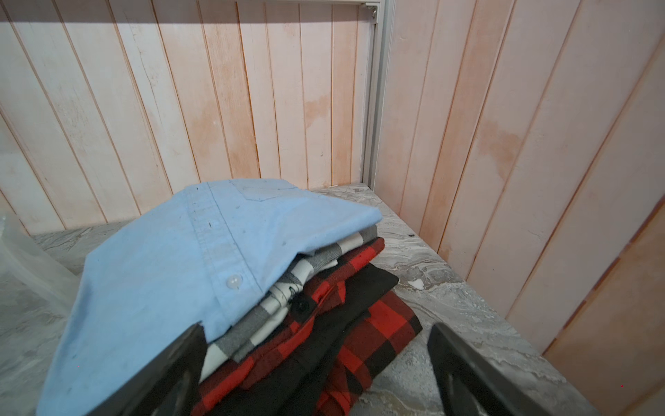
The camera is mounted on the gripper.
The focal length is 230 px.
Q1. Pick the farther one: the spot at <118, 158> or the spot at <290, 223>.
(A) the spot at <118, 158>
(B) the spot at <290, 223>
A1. A

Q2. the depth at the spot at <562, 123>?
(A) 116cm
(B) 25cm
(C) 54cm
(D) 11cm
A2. B

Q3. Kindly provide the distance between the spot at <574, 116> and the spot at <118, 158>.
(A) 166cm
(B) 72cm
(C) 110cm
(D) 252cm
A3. B

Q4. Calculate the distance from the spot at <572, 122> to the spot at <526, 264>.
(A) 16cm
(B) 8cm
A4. A

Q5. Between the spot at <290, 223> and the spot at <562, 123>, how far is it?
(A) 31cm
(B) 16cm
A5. A

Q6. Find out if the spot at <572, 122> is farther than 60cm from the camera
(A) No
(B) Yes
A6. A

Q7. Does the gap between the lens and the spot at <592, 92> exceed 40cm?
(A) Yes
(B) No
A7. B

